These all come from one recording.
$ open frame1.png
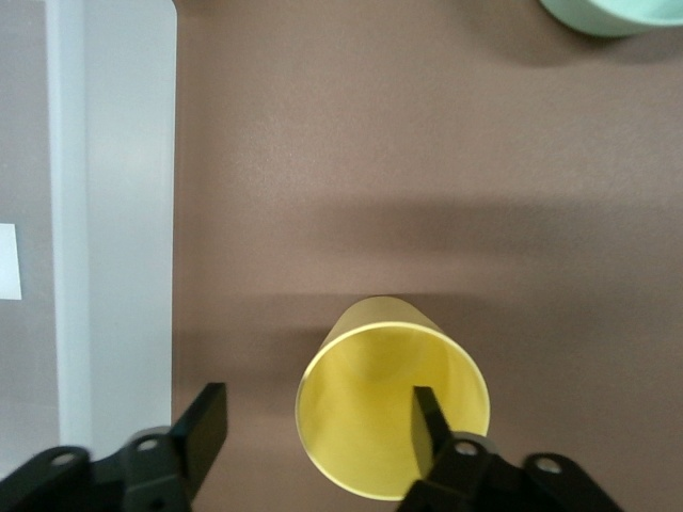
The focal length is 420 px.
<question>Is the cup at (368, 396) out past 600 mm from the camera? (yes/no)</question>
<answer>No.</answer>
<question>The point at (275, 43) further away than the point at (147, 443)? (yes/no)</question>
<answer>Yes.</answer>
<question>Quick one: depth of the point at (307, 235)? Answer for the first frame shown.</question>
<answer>234 mm.</answer>
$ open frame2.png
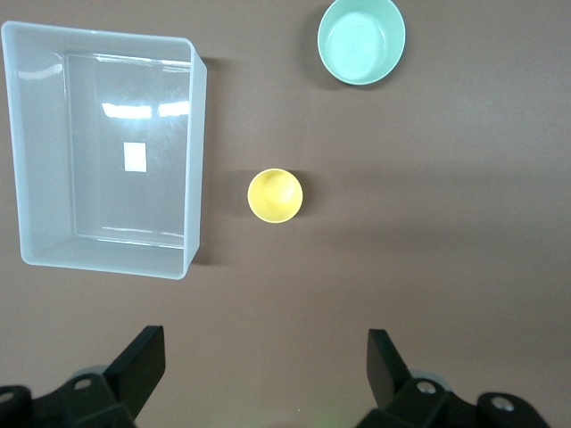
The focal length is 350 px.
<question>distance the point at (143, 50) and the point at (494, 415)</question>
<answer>551 mm.</answer>
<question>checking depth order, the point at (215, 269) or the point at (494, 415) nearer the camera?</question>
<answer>The point at (494, 415).</answer>
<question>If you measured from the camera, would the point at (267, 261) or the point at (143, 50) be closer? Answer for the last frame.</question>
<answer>The point at (143, 50).</answer>
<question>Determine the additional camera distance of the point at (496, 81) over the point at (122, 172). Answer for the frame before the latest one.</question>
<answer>48 mm.</answer>
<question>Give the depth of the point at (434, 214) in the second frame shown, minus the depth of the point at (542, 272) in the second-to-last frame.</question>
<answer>333 mm.</answer>
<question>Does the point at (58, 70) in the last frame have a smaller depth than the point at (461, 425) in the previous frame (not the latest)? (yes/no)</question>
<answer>No.</answer>
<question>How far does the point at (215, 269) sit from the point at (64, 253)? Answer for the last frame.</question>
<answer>231 mm.</answer>
